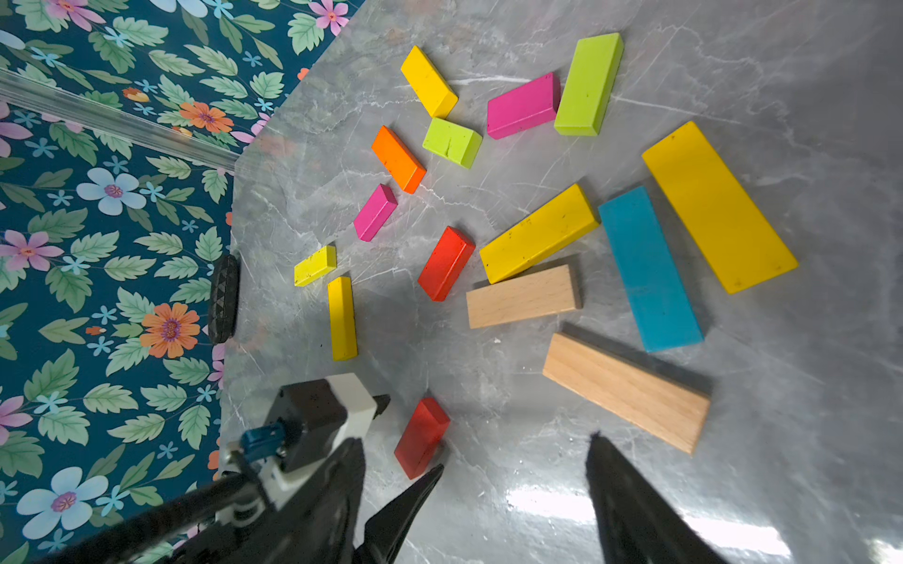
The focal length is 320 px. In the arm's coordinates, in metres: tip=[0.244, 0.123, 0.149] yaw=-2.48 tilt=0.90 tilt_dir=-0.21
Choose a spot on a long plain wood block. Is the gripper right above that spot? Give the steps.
Long plain wood block: at (644, 398)
Where the gripper would land: (596, 397)
Offset right in the picture ~ 0.026 m
Offset up in the picture ~ 0.003 m
Picture right, in the arm's axes = (cos(yaw), sin(yaw)) = (cos(-2.48), sin(-2.48)) = (-0.789, -0.614)
Picture up, in the arm's axes = (-sin(yaw), cos(yaw)) = (0.614, -0.789)
Move = offset right * picture right + offset up * picture up = 0.026 * (-0.789, -0.614) + 0.003 * (0.614, -0.789) = (-0.019, -0.018) m
New position = tip + move = (0.244, 0.123) + (-0.019, -0.018) = (0.225, 0.105) m
Distance to move = sqrt((-0.019)**2 + (-0.018)**2) = 0.026 m
Lined up (within 0.02 m)? 0.026 >= 0.02, so no
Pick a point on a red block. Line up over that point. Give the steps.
Red block: at (428, 424)
Where the gripper would land: (596, 397)
Offset right in the picture ~ -0.140 m
Offset up in the picture ~ -0.035 m
Picture right, in the arm's axes = (cos(yaw), sin(yaw)) = (cos(-2.48), sin(-2.48)) = (-0.789, -0.614)
Picture up, in the arm's axes = (-sin(yaw), cos(yaw)) = (0.614, -0.789)
Move = offset right * picture right + offset up * picture up = -0.140 * (-0.789, -0.614) + (-0.035) * (0.614, -0.789) = (0.089, 0.114) m
New position = tip + move = (0.244, 0.123) + (0.089, 0.114) = (0.333, 0.237) m
Distance to move = sqrt(0.089**2 + 0.114**2) = 0.145 m
Lined up to begin with (within 0.02 m)? 0.145 >= 0.02, so no
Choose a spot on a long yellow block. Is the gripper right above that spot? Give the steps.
Long yellow block: at (748, 255)
Where the gripper would land: (596, 397)
Offset right in the picture ~ 0.077 m
Offset up in the picture ~ 0.072 m
Picture right, in the arm's axes = (cos(yaw), sin(yaw)) = (cos(-2.48), sin(-2.48)) = (-0.789, -0.614)
Picture up, in the arm's axes = (-sin(yaw), cos(yaw)) = (0.614, -0.789)
Move = offset right * picture right + offset up * picture up = 0.077 * (-0.789, -0.614) + 0.072 * (0.614, -0.789) = (-0.017, -0.104) m
New position = tip + move = (0.244, 0.123) + (-0.017, -0.104) = (0.227, 0.019) m
Distance to move = sqrt((-0.017)**2 + (-0.104)**2) = 0.105 m
Lined up (within 0.02 m)? 0.105 >= 0.02, so no
